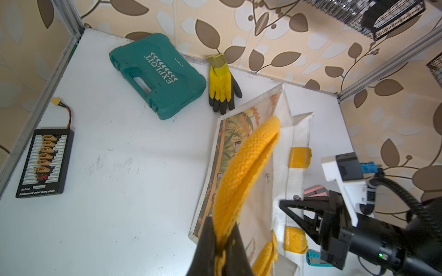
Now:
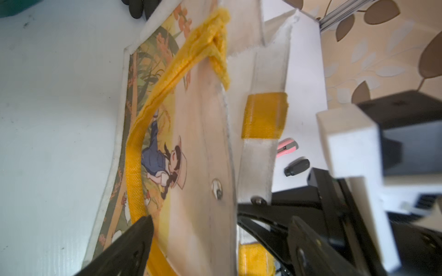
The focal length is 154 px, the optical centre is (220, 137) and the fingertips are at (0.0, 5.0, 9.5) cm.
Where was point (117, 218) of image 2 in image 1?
[208, 208]
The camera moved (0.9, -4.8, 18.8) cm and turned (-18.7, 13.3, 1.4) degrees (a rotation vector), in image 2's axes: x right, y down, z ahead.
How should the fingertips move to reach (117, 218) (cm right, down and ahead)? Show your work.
Match in image 1: (208, 208)
Lens distortion: small, but non-square pixels can throw off triangulation
Depth ≈ 21.9 cm
Right of the camera ≈ -14.7 cm
Down from the camera ≈ 10.8 cm
From the fingertips = (right, down, depth) - fingertips = (-14.7, 10.8, 21.9) - (0.0, 5.0, 9.5) = (-14.7, 5.8, 12.4) cm
Between the fingers? no
